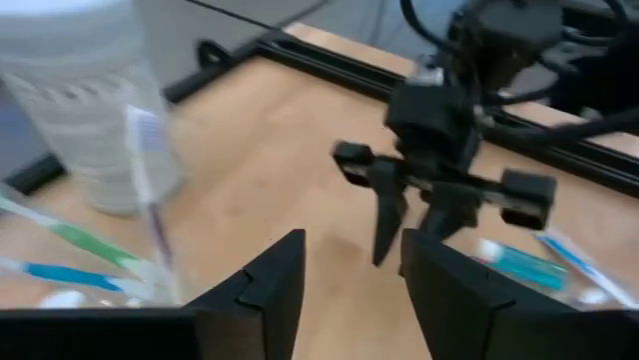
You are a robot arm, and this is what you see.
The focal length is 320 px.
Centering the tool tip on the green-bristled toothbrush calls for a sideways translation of 17 centimetres left.
